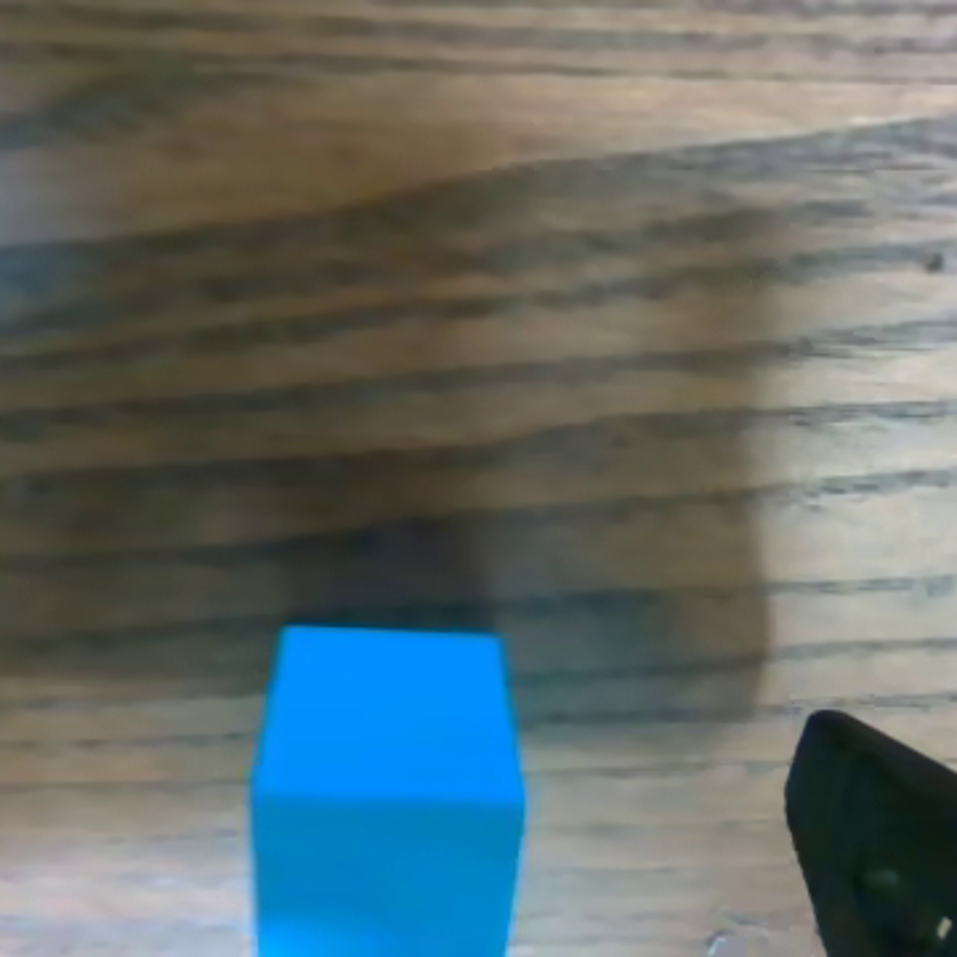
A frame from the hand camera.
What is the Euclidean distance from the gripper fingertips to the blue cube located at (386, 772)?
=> I'd put it at 0.6 in.
